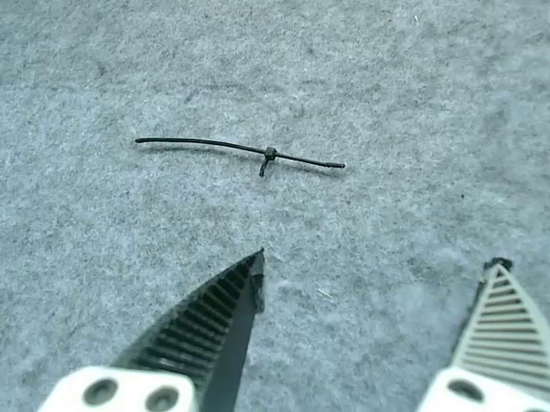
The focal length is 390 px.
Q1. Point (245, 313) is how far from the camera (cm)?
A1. 11.3 cm

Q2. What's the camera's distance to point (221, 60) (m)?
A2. 0.210 m

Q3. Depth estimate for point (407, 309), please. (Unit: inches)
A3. 5.7 in

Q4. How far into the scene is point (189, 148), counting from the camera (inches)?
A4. 7.7 in

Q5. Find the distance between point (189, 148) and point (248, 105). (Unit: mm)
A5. 37 mm

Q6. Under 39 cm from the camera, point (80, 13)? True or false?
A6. True

